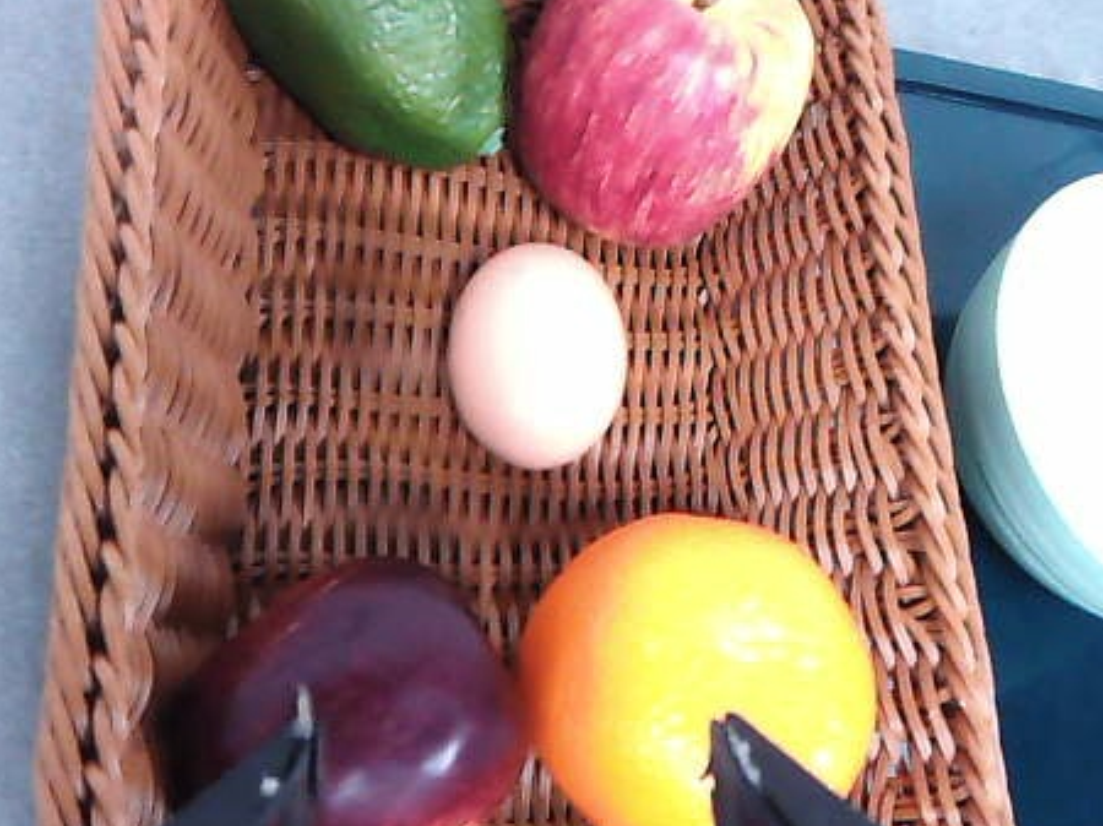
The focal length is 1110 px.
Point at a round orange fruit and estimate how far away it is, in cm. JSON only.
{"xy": [682, 621], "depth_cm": 23.0}
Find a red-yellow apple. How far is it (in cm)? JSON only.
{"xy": [667, 69], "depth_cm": 25.7}
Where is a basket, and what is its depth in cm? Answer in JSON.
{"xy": [263, 422], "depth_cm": 27.4}
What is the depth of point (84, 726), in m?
0.194
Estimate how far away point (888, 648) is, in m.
0.267
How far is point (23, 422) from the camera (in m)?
0.267
